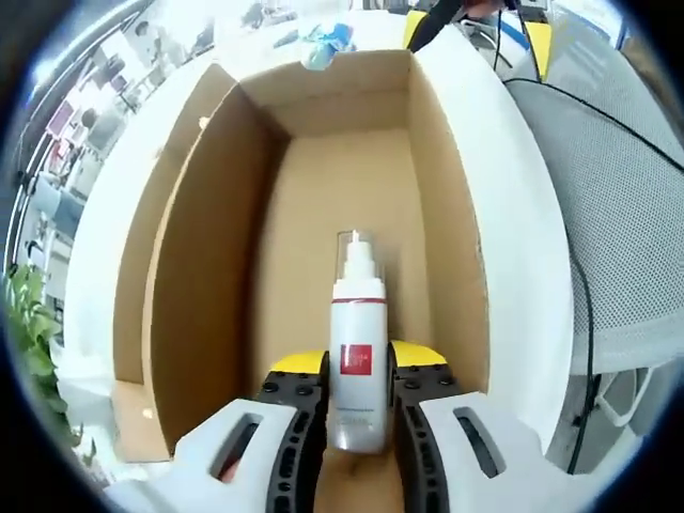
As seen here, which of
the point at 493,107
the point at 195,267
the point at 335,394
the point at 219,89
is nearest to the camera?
the point at 335,394

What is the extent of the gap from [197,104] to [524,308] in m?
0.36

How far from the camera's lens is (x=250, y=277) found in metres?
0.17

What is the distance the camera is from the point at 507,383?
126 mm

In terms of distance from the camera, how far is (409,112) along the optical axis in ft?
0.56

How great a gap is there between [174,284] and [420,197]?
0.19 m

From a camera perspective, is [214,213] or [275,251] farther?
[275,251]

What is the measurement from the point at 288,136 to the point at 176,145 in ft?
0.52

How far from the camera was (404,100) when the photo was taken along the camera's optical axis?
0.17 metres

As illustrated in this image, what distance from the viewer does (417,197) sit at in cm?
17.9

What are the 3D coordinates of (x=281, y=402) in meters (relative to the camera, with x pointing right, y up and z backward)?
(-0.024, -0.052, -0.062)

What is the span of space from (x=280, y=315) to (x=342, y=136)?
6.98 inches

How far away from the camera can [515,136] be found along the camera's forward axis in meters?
0.20

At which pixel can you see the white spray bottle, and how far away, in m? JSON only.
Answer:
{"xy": [357, 341], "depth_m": 0.102}

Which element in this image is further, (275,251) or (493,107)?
(493,107)

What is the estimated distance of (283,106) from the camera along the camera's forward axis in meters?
0.17

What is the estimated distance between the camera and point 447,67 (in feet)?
0.83

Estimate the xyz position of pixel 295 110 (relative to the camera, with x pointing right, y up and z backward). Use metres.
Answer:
(-0.053, 0.131, -0.182)
